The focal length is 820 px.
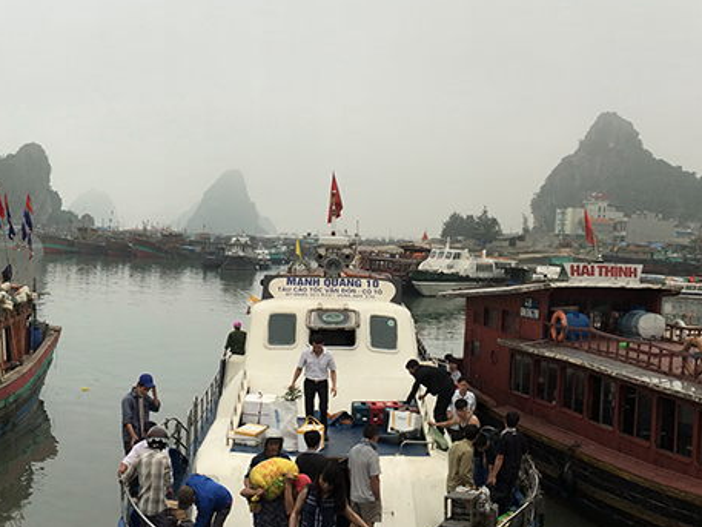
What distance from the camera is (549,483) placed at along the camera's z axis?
14307mm

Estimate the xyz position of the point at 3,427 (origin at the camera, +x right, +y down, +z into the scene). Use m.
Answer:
(-7.25, 3.45, 16.46)

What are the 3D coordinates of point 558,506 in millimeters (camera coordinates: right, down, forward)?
(3209, 3871, 14308)

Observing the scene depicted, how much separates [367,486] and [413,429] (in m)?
2.73

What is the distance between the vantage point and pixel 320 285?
15.1 metres

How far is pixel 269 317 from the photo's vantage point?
46.2 feet

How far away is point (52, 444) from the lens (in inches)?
681

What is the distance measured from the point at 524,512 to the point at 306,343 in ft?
19.2

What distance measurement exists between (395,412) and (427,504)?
6.37 ft

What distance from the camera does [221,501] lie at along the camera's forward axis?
25.0 feet

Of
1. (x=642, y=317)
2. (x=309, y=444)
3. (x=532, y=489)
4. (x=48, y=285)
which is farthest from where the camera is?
(x=48, y=285)

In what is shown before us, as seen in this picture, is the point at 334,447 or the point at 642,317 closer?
the point at 334,447

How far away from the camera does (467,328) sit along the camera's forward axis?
18164mm

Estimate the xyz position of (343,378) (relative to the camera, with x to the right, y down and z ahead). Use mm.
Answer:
(-194, 1804, 13309)

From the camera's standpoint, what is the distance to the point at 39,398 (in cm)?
2084

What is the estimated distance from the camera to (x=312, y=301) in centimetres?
1437

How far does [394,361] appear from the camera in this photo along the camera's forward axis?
547 inches

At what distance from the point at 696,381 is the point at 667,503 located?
1.86 metres

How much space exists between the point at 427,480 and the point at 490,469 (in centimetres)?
69

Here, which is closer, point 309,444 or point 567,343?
point 309,444

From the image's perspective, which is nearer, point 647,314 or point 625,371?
point 625,371

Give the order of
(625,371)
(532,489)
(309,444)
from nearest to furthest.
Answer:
(309,444) < (532,489) < (625,371)

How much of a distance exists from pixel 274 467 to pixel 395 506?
2.65m
